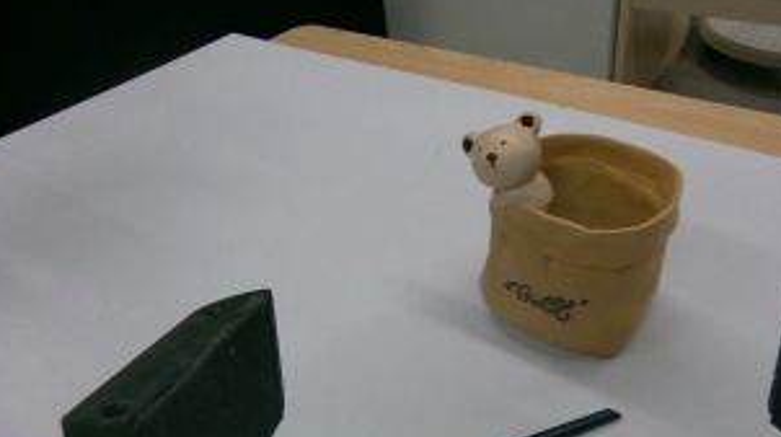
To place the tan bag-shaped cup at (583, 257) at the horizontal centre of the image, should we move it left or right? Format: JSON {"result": "left"}
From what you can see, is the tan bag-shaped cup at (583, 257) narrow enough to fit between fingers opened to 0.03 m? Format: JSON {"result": false}
